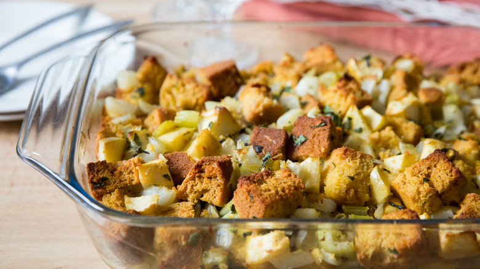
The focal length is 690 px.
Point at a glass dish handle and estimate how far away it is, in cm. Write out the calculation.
Pixel: (53, 118)
Edges: (42, 172), (67, 54)
Apparent span = sqrt((67 - 42)^2 + (172 - 54)^2) = 121 px
True span: about 5.3 cm
Distance from the camera = focal length * true span / apparent span = 690 * 5.3 / 121 = 30.2 cm
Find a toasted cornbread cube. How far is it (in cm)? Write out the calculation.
Pixel: (268, 194)
Edges: (233, 200), (304, 188)
Apparent span = sqrt((304 - 233)^2 + (200 - 188)^2) = 72 px
True span: about 2.8 cm
Distance from the camera = focal length * true span / apparent span = 690 * 2.8 / 72 = 26.8 cm
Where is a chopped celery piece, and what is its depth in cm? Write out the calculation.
Pixel: (355, 210)
Edges: (341, 209), (367, 211)
Apparent span = sqrt((367 - 341)^2 + (211 - 209)^2) = 26 px
True span: about 1.1 cm
Distance from the camera = focal length * true span / apparent span = 690 * 1.1 / 26 = 29.2 cm
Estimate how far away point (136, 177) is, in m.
0.290
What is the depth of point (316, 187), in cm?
29.1
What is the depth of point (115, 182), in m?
0.288
